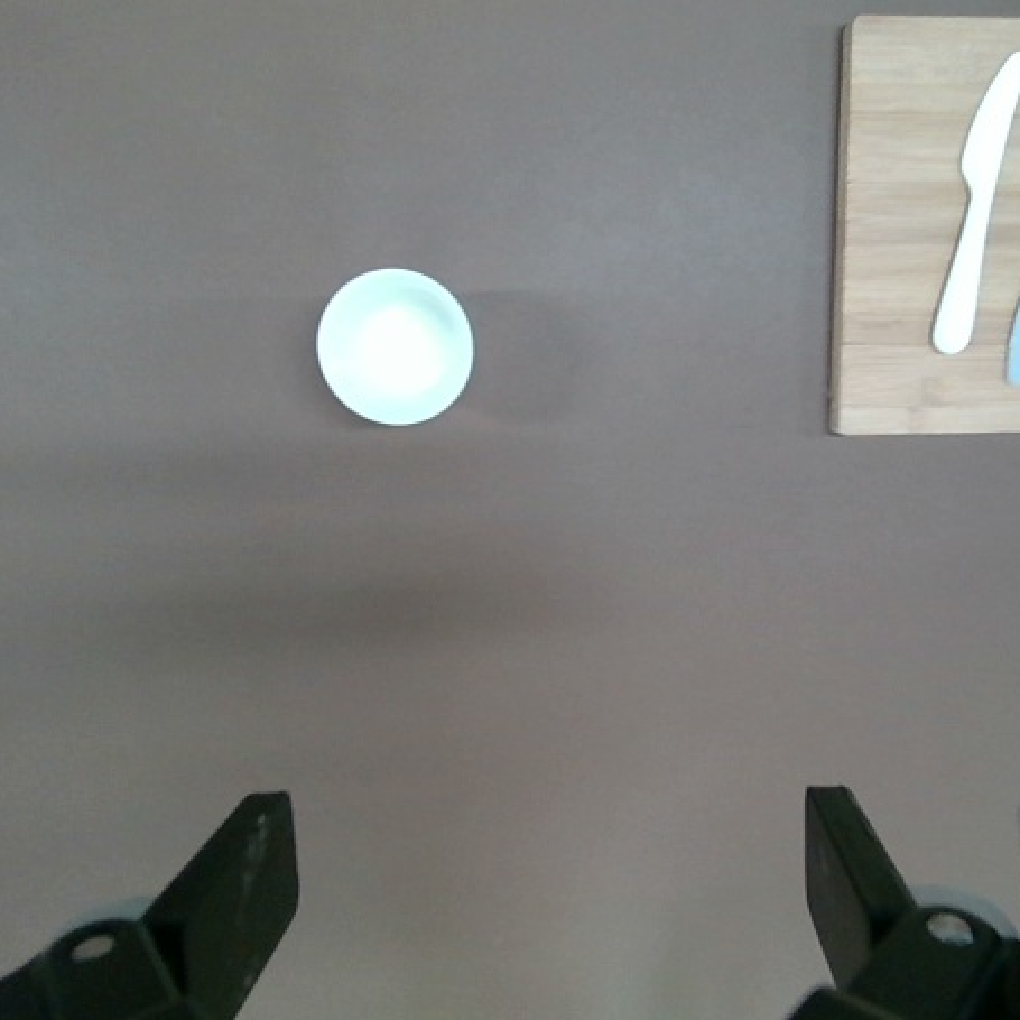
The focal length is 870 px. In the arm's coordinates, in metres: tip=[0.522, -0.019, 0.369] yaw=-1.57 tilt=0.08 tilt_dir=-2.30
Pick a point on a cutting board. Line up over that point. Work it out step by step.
Cutting board: pixel (915, 214)
Where the gripper would land: (544, 480)
Offset right in the image ~ 0.219 m
Offset up in the image ~ 0.155 m
Image right, in the arm's axes = (cos(yaw), sin(yaw)) = (cos(-1.57), sin(-1.57)) = (0.001, -1.000)
Image up, in the arm's axes = (-sin(yaw), cos(yaw)) = (1.000, 0.001)
Move = offset right * image right + offset up * image up = 0.219 * (0.001, -1.000) + 0.155 * (1.000, 0.001) = (0.155, -0.219) m
New position = tip + move = (0.522, -0.019) + (0.155, -0.219) = (0.677, -0.238) m
Length of the move = sqrt(0.155**2 + (-0.219)**2) = 0.268 m
Lined up already (within 0.02 m)? 0.268 >= 0.02, so no
